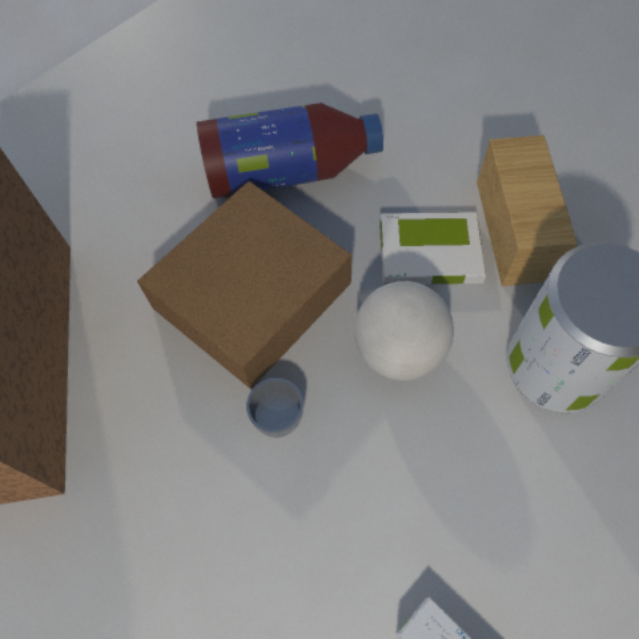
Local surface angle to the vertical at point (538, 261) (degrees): 0
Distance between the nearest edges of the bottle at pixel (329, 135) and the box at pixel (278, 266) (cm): 0.7
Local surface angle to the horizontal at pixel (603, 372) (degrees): 90
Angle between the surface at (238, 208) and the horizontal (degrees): 0
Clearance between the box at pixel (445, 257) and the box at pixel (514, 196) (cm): 0.9
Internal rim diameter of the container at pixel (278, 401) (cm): 3.3
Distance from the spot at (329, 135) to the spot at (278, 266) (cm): 11.3
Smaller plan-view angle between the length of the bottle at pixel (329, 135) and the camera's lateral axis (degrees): 12
